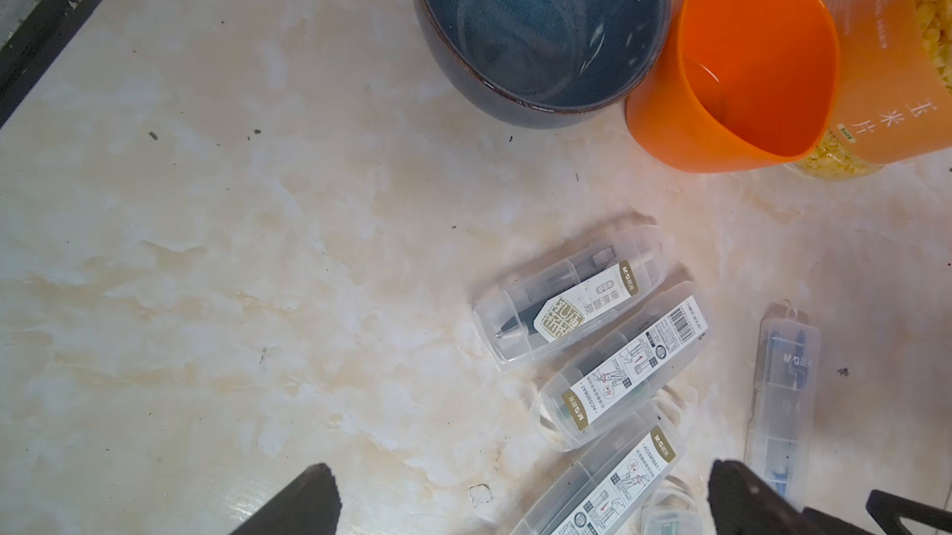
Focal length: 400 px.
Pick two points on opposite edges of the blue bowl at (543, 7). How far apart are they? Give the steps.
Physical size ≈ 12.8 cm
Edges: (421, 28), (667, 28)
Apparent size = 667 - 421 = 246 px
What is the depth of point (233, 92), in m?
0.212
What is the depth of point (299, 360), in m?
0.213
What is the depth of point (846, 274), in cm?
33.2
